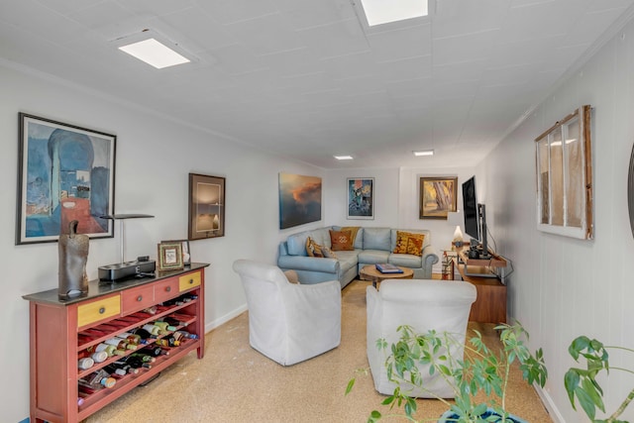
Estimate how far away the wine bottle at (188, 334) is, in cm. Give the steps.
Opposite edges: (176, 332), (198, 338)
True size: about 20.8 cm
Size in the image = sqrt((198 - 176)^2 + (338 - 332)^2) = 23 px
Focal length: about 310 px
Depth = focal length * true size / size in the image = 310 * 20.8 / 23 = 280.3 cm
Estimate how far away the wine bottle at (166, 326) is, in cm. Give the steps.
Opposite edges: (153, 324), (176, 329)
True size: about 19.0 cm
Size in the image = sqrt((176 - 153)^2 + (329 - 324)^2) = 24 px
Depth = focal length * true size / size in the image = 310 * 19.0 / 24 = 245.4 cm
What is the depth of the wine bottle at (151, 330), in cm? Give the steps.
Opposite edges: (142, 327), (160, 332)
True size: about 15.1 cm
Size in the image = sqrt((160 - 142)^2 + (332 - 327)^2) = 19 px
Depth = focal length * true size / size in the image = 310 * 15.1 / 19 = 246.4 cm
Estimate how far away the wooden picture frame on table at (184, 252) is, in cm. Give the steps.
Opposite edges: (162, 240), (189, 265)
True size: about 33.2 cm
Size in the image = sqrt((189 - 162)^2 + (265 - 240)^2) = 37 px
Depth = focal length * true size / size in the image = 310 * 33.2 / 37 = 278.2 cm
